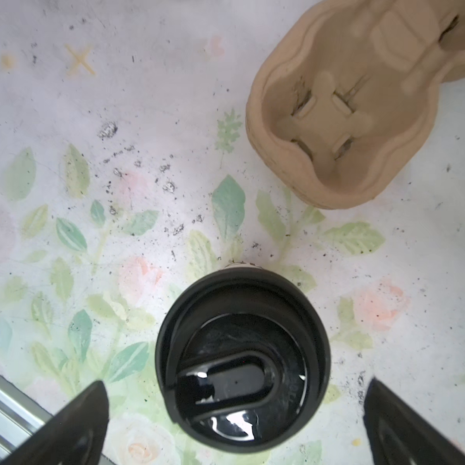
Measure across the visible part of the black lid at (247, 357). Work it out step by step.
True size ≈ 8.1 cm
Opposite edges: (160, 384), (325, 334)
Size in the image = √((325 - 160)² + (384 - 334)²) = 172 px
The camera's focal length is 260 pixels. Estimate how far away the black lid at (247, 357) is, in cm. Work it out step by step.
Depth = focal length × true size / size in the image = 260 × 8.1 / 172 = 12.2 cm
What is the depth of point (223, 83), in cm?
22.3
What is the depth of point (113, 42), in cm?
22.2
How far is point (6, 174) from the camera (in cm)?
23.6
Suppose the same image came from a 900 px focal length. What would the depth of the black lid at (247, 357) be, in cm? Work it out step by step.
Depth = focal length × true size / size in the image = 900 × 8.1 / 172 = 42.4 cm
